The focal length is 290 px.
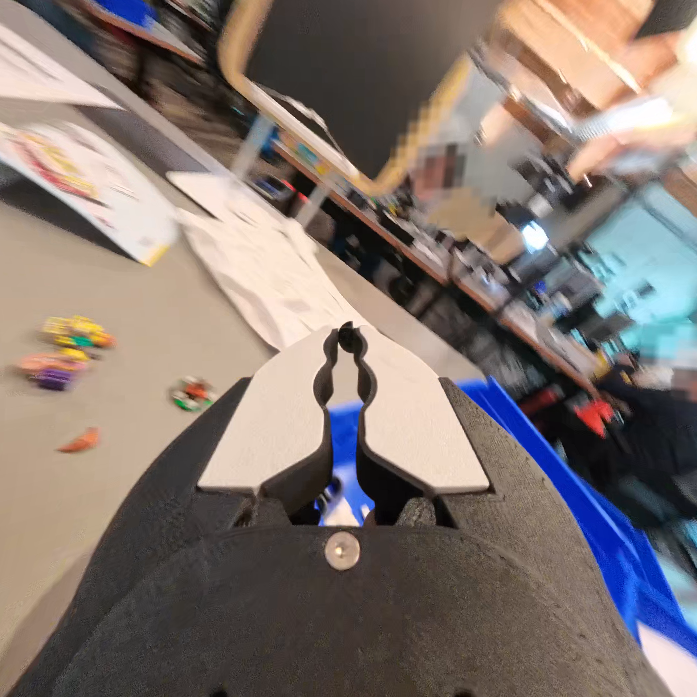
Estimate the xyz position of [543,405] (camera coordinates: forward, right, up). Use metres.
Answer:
(2.074, 1.381, -0.403)

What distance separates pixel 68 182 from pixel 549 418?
8.097 feet

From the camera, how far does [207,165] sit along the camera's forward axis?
1.864ft

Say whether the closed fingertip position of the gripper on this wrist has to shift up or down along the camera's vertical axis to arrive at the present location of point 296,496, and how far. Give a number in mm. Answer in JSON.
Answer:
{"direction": "down", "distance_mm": 44}

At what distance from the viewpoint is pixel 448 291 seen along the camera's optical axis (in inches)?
69.01

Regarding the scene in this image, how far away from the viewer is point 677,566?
77.62 inches

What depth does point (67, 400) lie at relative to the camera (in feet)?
0.67

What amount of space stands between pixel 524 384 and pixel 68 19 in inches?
154.32

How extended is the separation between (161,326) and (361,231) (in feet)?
5.31

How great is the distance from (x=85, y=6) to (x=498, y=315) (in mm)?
2513

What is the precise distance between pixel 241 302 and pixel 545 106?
660.3cm

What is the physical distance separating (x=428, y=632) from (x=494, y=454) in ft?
0.13

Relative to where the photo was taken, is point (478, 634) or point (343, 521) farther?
point (343, 521)

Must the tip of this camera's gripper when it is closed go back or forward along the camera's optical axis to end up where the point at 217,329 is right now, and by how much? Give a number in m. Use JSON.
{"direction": "forward", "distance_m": 0.173}

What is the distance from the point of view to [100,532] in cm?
17.1

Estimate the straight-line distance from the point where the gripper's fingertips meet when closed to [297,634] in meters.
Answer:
0.11

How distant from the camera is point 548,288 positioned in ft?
7.33

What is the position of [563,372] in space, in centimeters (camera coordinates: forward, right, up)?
(178.3, 131.1, -14.7)

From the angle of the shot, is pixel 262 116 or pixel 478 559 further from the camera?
pixel 262 116

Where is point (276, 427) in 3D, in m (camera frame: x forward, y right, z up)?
(0.078, -0.019, -0.021)

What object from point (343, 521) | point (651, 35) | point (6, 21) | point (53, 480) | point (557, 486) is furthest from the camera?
point (6, 21)

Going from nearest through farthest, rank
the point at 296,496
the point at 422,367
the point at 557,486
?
the point at 296,496 < the point at 422,367 < the point at 557,486

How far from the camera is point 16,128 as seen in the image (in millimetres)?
348

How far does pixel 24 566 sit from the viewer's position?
0.15 meters

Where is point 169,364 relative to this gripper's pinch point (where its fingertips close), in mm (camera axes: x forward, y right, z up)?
(118, -159, -23)

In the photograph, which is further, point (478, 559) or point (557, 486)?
point (557, 486)

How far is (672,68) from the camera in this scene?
3379 mm
